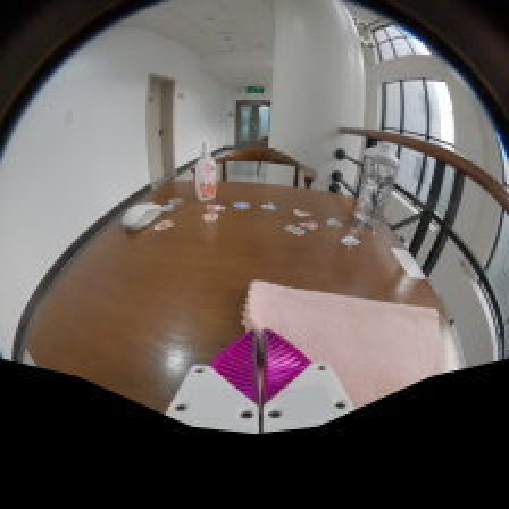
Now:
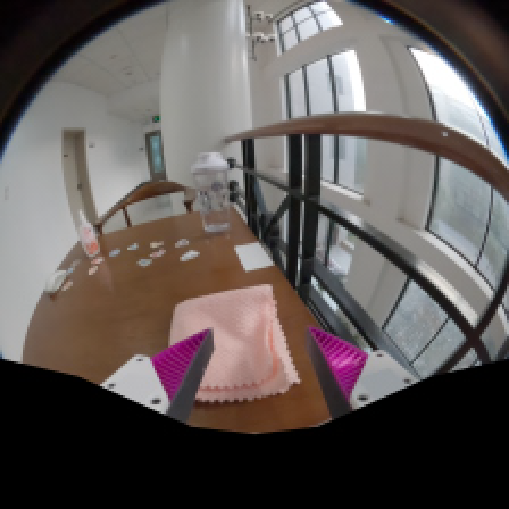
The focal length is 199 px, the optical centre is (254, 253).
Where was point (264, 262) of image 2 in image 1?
[419, 273]
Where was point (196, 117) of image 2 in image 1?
[313, 97]
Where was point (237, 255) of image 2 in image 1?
[396, 257]
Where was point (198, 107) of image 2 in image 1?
[317, 90]
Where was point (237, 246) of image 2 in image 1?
[392, 247]
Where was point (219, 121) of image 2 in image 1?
[336, 109]
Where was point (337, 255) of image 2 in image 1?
hidden
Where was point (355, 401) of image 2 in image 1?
on the gripper
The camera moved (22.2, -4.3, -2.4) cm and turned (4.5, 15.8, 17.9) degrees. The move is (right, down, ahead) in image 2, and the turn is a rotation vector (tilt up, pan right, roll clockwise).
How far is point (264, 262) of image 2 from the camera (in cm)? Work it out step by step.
Match in image 1: (419, 273)
Lens distortion: too large to triangulate
Depth ≈ 39.9 cm
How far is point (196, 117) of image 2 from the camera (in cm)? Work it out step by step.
Match in image 1: (313, 97)
Lens distortion: too large to triangulate
Depth ≈ 126.4 cm
